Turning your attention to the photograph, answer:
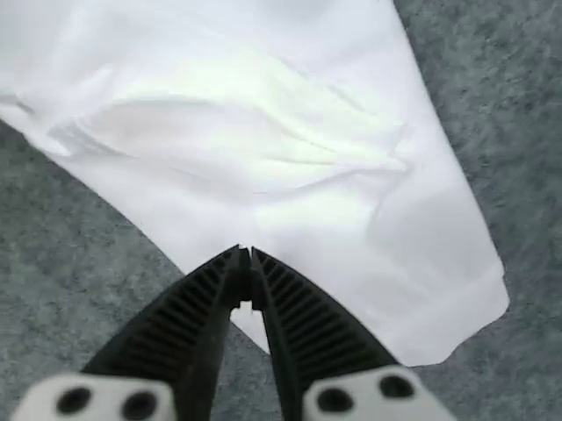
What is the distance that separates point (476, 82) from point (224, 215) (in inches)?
4.26

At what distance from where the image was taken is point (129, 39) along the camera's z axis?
142 millimetres

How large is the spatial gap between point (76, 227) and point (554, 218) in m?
0.20

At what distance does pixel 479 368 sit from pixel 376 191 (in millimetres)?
117

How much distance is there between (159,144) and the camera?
6.07 inches

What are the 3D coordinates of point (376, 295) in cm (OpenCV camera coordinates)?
(4.6, 4.1, 18.2)

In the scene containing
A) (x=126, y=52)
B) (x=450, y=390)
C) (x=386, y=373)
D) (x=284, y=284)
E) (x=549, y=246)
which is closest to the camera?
(x=386, y=373)

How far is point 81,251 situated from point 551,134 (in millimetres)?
197

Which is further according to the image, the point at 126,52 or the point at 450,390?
the point at 450,390

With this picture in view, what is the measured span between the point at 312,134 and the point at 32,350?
0.572 ft

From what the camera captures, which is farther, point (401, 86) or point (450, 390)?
point (450, 390)

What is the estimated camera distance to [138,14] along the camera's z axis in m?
0.14

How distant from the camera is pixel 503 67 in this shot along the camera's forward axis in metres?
0.14

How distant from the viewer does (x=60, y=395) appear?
0.07 meters

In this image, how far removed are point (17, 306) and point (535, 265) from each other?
0.24 m

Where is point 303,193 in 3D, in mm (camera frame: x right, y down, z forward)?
(11, -5, 163)

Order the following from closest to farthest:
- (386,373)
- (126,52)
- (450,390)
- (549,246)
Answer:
(386,373) < (126,52) < (549,246) < (450,390)

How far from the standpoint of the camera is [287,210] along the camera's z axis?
0.17m

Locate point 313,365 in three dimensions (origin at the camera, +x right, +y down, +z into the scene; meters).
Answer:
(0.008, 0.034, 0.086)

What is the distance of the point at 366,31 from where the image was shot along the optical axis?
0.14m

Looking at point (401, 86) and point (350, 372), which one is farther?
point (401, 86)

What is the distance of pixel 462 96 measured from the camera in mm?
146

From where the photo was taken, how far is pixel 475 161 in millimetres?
156
